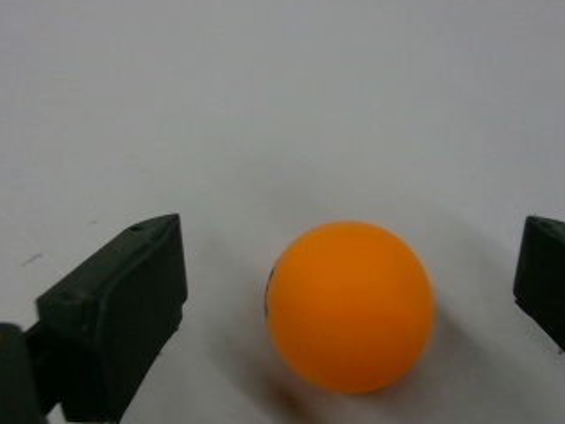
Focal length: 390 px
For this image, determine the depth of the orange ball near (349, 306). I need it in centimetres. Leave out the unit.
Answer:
8.0
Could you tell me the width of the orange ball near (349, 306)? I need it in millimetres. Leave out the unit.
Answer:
38
